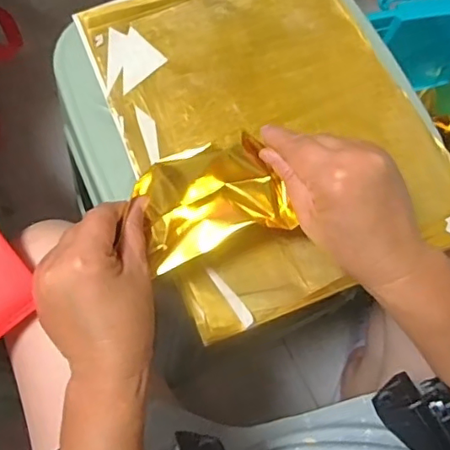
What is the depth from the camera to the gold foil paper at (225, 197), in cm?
38.9
